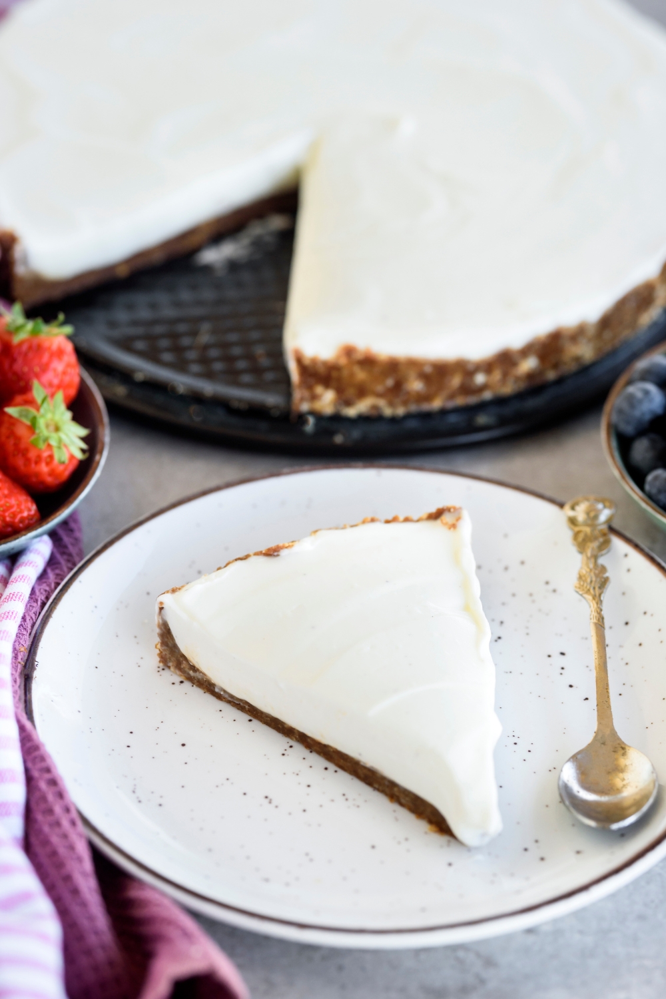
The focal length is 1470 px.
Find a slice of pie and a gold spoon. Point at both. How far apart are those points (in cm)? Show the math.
Slice of pie: pixel (357, 657), depth ≈ 43.3 cm
Gold spoon: pixel (607, 757), depth ≈ 42.5 cm
Offset across the image ≈ 7.7 cm
Depth offset = 43.3 - 42.5 = 0.8 cm
Total distance = √(offset across the image² + depth offset²) = √(7.7² + 0.8²) = 7.7 cm
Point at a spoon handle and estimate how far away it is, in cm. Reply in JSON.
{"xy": [594, 587], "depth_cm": 48.3}
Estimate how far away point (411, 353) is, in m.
0.564
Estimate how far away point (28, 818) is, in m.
0.397
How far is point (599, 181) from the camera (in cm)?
64.6
